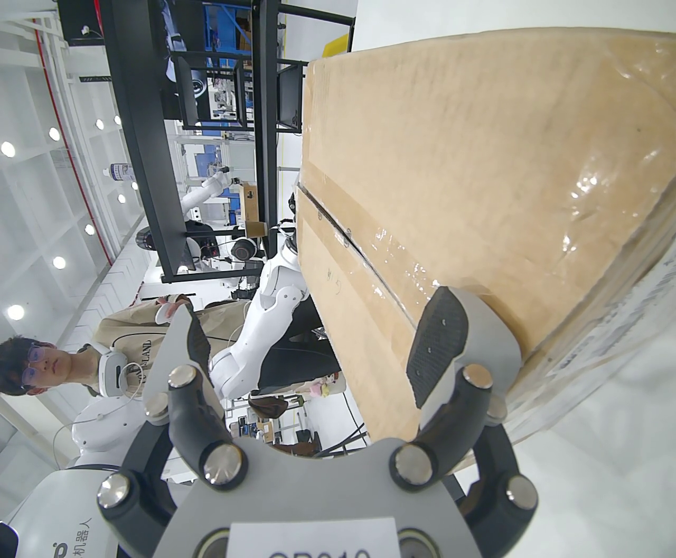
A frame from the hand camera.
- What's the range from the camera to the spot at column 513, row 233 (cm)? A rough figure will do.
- Approximately 8 cm.
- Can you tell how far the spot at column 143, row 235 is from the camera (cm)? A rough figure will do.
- Approximately 148 cm.
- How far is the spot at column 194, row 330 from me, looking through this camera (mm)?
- Approximately 99 mm.
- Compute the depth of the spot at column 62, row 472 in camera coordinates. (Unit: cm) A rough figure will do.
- Approximately 37 cm.
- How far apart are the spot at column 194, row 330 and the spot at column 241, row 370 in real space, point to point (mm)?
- Approximately 495 mm.
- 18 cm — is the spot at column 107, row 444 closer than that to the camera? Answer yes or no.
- No.
